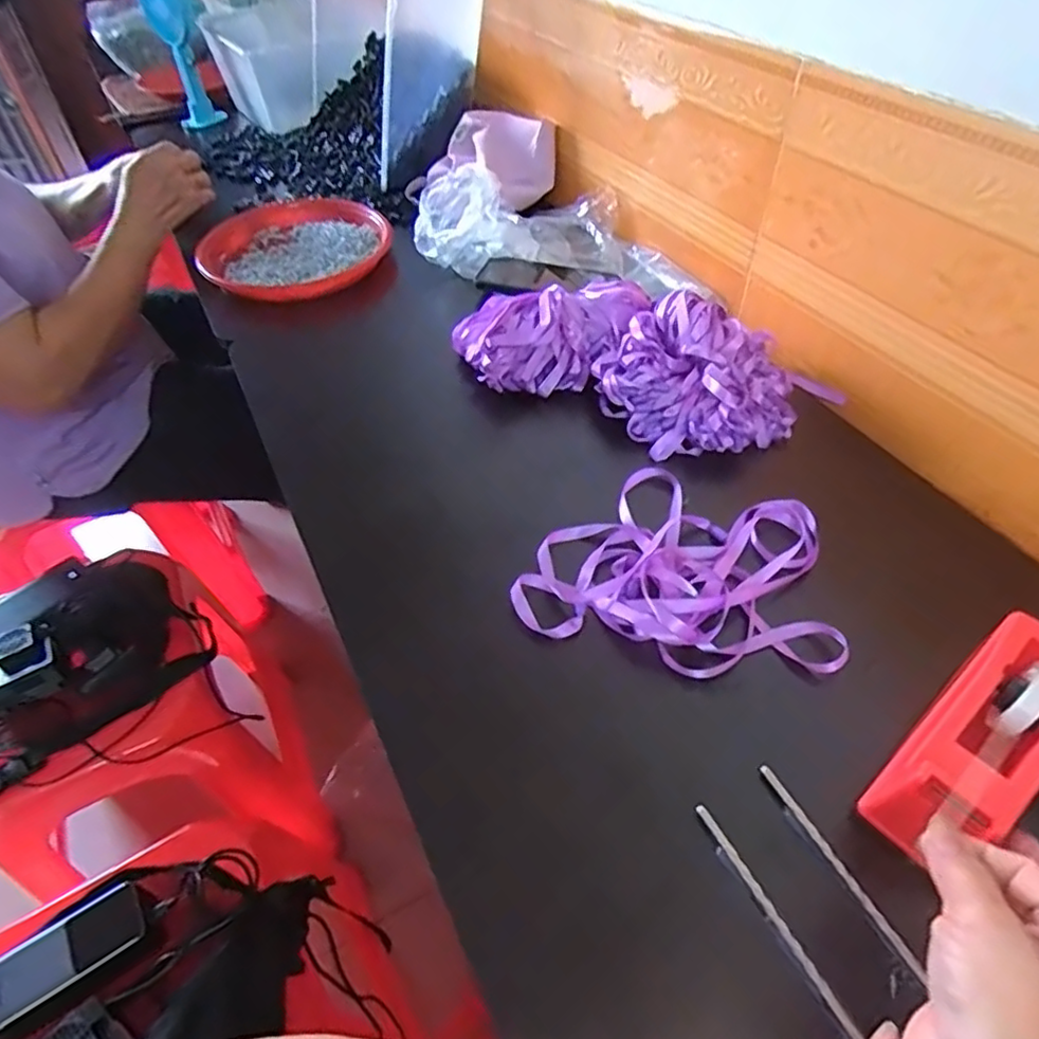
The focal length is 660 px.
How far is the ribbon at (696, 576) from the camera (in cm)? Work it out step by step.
Endpoints: (516, 578), (849, 658)
Real span ≈ 26.6 cm
Span in the image = √((849 - 516)² + (658 - 578)²) = 342 px
Distance from the camera = focal length × real span / span in the image = 660 × 26.6 / 342 = 51.3 cm
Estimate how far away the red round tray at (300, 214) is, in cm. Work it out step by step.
Endpoints: (194, 261), (393, 236)
Real span ≈ 26.6 cm
Span in the image = √((393 - 194)² + (261 - 236)²) = 201 px
Distance from the camera = focal length × real span / span in the image = 660 × 26.6 / 201 = 87.3 cm
